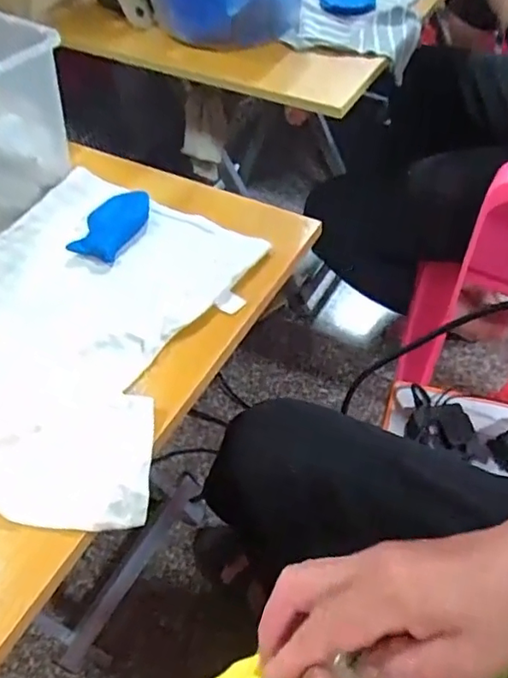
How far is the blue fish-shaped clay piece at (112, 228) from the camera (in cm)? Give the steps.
Opposite edges: (145, 192), (83, 257)
True size ≈ 8.7 cm
Apparent size = sqrt((145 - 83)^2 + (257 - 192)^2) = 90 px
Focal length ≈ 570 px
Depth = focal length * true size / apparent size = 570 * 8.7 / 90 = 55.1 cm
